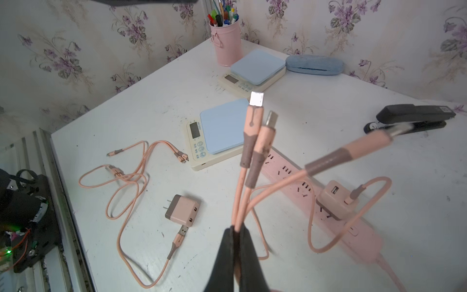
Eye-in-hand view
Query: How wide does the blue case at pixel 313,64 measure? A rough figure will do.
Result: 5 cm.
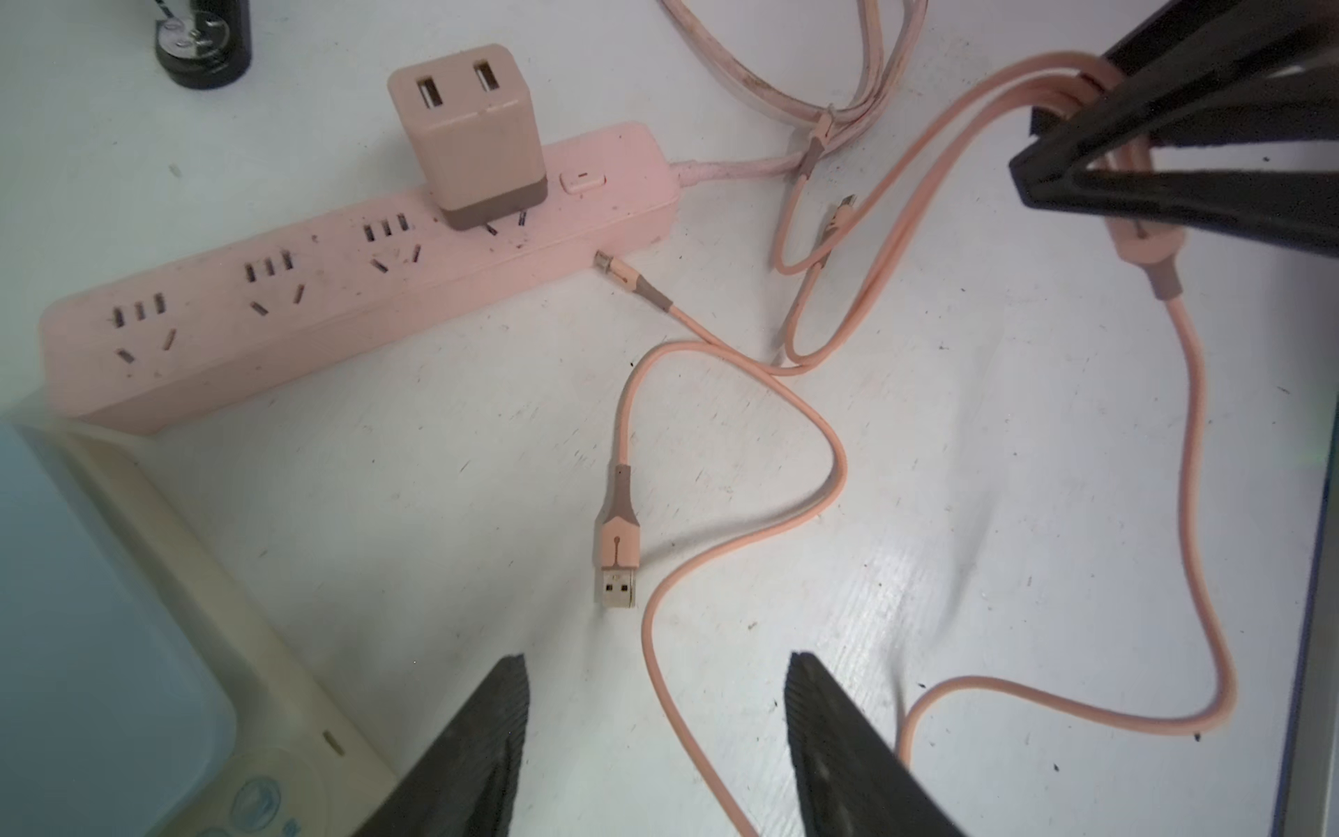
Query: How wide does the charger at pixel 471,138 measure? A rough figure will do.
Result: 4 cm.
